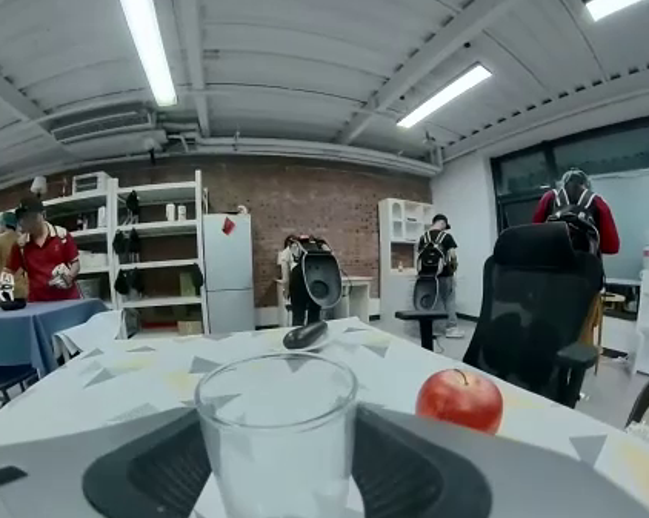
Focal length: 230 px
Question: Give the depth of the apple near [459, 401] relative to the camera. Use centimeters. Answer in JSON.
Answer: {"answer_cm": 15.9}

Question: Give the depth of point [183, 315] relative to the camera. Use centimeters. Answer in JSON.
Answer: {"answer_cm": 251.0}

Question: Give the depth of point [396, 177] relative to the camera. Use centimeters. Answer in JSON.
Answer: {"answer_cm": 394.1}

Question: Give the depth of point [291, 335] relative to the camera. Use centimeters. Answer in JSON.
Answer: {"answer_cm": 42.0}

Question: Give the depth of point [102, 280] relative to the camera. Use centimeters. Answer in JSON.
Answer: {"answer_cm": 205.2}

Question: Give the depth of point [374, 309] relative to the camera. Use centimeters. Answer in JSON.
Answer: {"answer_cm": 366.8}

